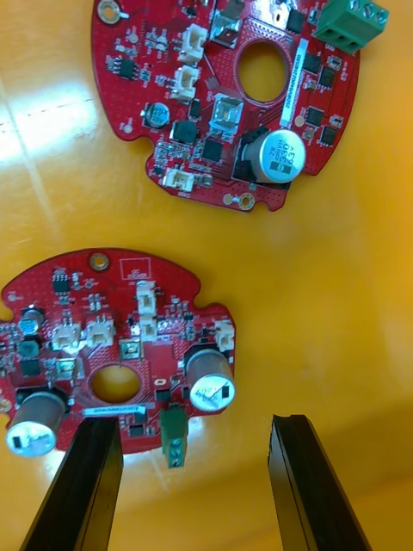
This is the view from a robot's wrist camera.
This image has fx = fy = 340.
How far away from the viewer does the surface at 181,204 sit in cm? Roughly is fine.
Around 12 cm
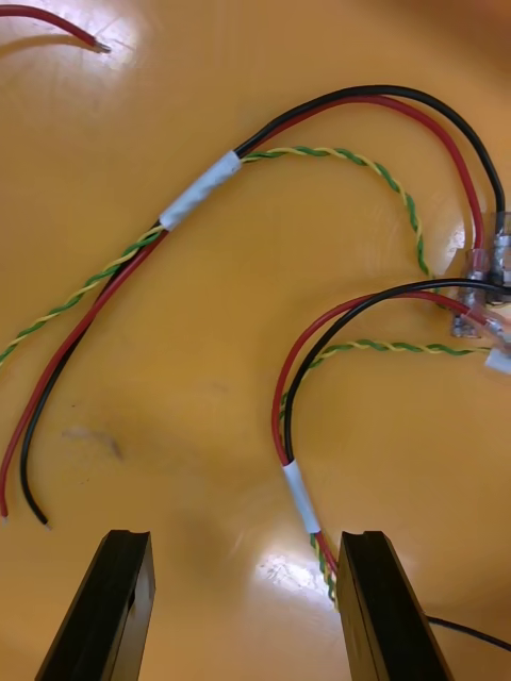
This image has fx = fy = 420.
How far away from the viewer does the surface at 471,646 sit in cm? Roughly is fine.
Around 14 cm
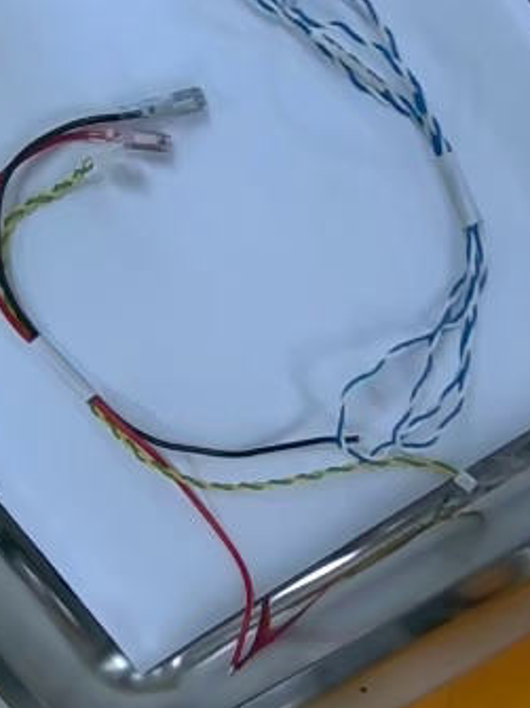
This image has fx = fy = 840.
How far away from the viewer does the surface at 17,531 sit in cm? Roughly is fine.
Around 27 cm
